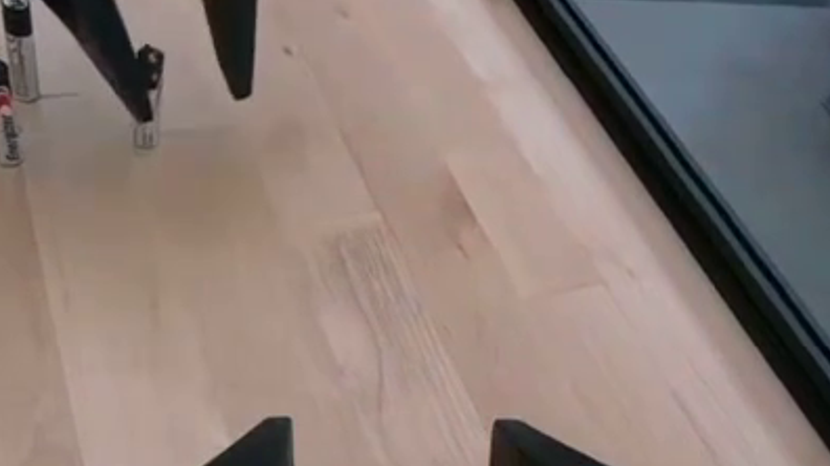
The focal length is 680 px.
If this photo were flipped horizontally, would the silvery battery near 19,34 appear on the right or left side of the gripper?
right

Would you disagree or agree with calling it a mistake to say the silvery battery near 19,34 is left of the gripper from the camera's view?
disagree

